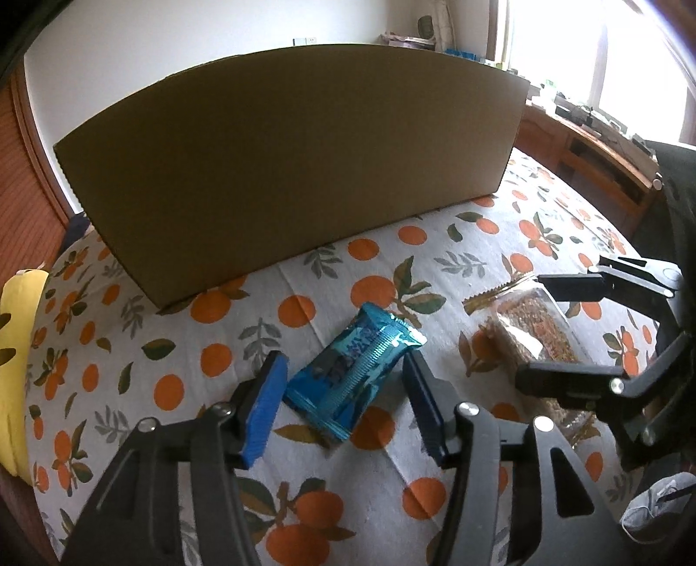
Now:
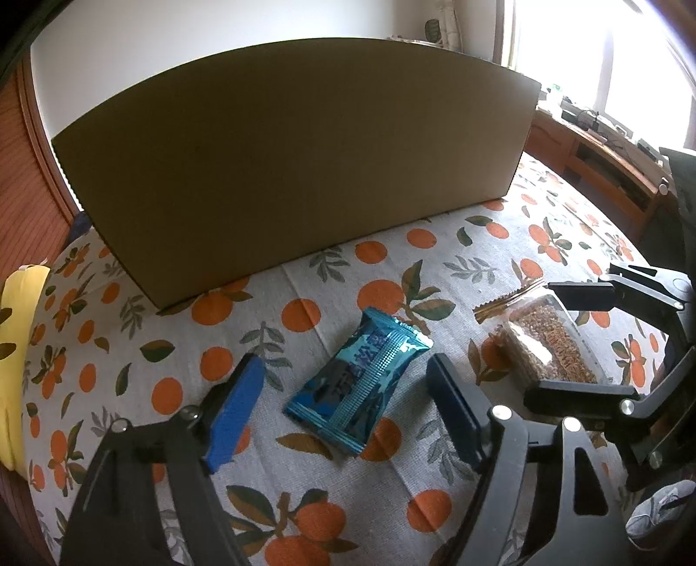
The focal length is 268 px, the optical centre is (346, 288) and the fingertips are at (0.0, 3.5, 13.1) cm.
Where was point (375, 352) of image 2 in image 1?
[367, 344]
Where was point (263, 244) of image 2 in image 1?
[260, 244]
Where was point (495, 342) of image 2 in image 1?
[484, 334]
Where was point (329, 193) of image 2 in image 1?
[323, 193]
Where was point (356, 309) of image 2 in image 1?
[349, 304]
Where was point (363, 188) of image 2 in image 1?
[355, 187]
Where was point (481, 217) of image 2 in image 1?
[471, 213]
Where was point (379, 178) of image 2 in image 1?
[371, 177]
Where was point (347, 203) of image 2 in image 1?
[340, 202]
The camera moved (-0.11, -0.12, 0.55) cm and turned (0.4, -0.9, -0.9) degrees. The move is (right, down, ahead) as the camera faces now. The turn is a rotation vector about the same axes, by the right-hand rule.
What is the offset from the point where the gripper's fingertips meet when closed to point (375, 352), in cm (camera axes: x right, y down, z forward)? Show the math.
Same point in image 1: (367, 344)
Lens distortion: small
Without the rotation = (367, 344) rotated by (-0.4, 0.9, 0.9) degrees = (370, 346)
Shift in y = 346 - 352 = -6 px, too small to triangulate
Estimated depth ≈ 11.2 cm
Right of the camera = (x - centre x) * depth / focal length = (375 - 346) * 11.2 / 268 = 1.2 cm
Down from the camera = (y - centre y) * depth / focal length = (352 - 288) * 11.2 / 268 = 2.7 cm
From the fingertips = (right, down, depth) - fingertips = (1.2, 2.7, 11.2) - (0.0, 3.5, 13.1) = (1.2, -0.8, -1.9) cm
Would closing now pinch that exact spot? maybe
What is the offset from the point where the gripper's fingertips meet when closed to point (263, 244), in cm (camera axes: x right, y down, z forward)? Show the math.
Same point in image 1: (260, 244)
Lens distortion: small
Without the rotation = (260, 244) rotated by (-0.4, 0.9, 0.9) degrees = (265, 245)
Shift in x = 265 - 263 = 2 px, too small to triangulate
Estimated depth ≈ 14.1 cm
Right of the camera ≈ -4.5 cm
Down from the camera ≈ -2.4 cm
From the fingertips = (right, down, depth) - fingertips = (-4.5, -2.4, 14.1) - (0.0, 3.5, 13.1) = (-4.5, -5.9, 1.0) cm
Would closing now pinch that exact spot? no
